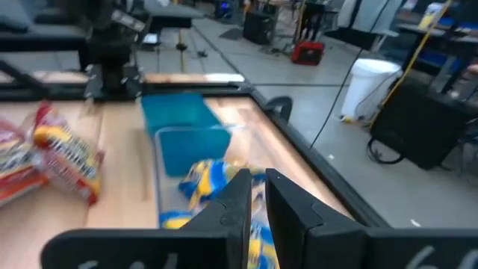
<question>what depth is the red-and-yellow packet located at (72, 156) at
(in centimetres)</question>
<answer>About 31.3 cm</answer>
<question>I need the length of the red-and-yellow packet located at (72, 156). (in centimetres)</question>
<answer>About 11.1 cm</answer>
